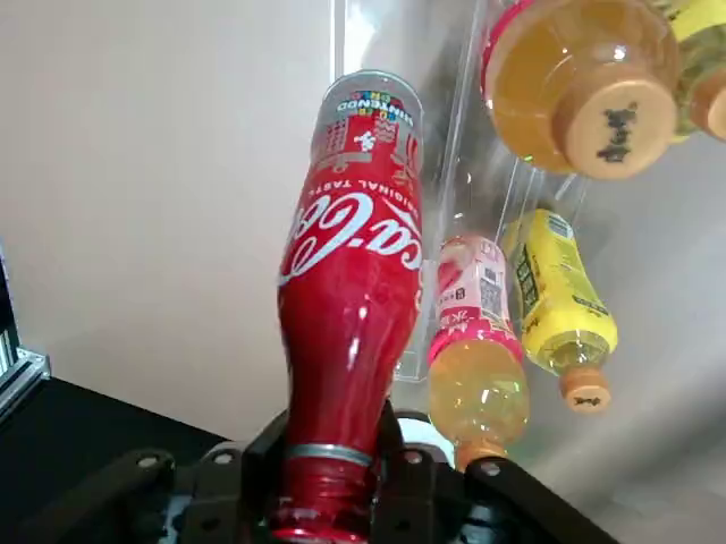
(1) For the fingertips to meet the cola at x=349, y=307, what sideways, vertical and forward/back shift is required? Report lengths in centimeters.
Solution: right 0 cm, then up 4 cm, then back 2 cm
